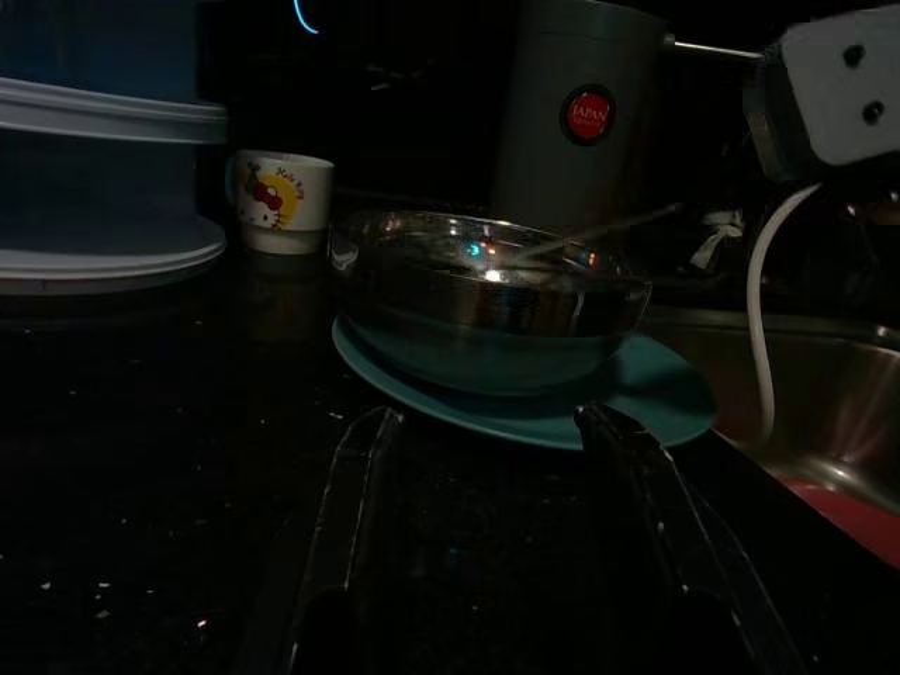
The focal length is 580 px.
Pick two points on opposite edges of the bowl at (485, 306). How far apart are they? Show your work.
True size ≈ 14.5 cm
Opposite edges: (335, 276), (624, 334)
Apparent size = sqrt((624 - 335)^2 + (334 - 276)^2) = 295 px
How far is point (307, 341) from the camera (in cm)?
34.4
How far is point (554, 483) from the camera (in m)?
0.243
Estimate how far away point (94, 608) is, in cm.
15.4
